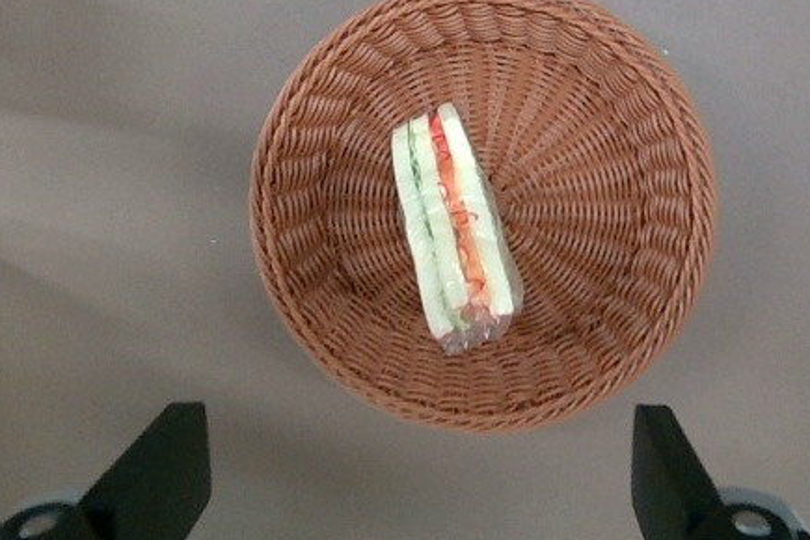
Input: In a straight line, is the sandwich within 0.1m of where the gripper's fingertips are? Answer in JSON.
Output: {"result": false}
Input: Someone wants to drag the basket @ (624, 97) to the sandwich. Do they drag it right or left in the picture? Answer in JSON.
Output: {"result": "left"}
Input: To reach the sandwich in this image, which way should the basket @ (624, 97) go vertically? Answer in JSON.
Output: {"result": "down"}
